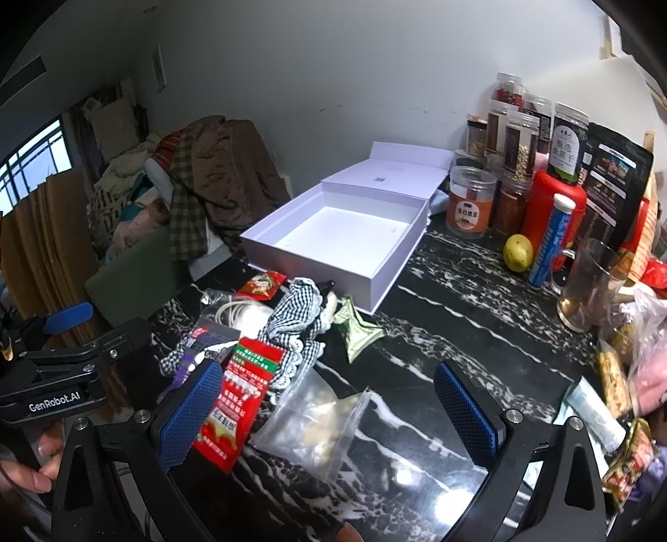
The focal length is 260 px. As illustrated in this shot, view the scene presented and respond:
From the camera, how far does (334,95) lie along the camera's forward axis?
0.62 m

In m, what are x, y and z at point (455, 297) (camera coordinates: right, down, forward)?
(0.167, 0.017, 0.312)

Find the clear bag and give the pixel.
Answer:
[316, 421]

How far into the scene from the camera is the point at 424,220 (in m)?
0.41

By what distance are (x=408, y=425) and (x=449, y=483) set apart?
73 millimetres

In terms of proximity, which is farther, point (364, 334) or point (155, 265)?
point (155, 265)

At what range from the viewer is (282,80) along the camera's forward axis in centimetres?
68.4

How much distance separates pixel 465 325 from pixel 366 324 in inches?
4.83

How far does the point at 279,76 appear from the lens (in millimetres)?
676

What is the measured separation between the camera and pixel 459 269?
1.148 ft

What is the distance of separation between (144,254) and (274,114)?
2.544ft

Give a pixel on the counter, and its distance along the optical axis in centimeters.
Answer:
(458, 316), 28.9 centimeters

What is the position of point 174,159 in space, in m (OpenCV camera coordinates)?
(-0.516, -0.420, 0.667)

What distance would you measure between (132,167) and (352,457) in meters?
2.20

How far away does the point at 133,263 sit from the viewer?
837mm

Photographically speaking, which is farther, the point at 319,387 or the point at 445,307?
the point at 445,307

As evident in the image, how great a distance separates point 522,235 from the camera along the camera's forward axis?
0.34m

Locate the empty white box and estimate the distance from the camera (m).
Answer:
(337, 237), 0.433 m

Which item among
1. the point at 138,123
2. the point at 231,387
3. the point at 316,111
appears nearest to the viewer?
the point at 231,387

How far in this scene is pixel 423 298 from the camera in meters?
0.32
